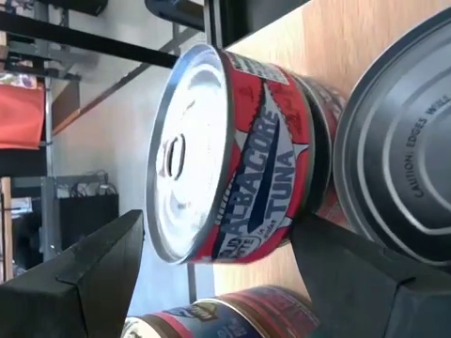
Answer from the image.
how far the tin at pixel (231,161) from gripper fingers
[metres] Leave out the unit.
0.030
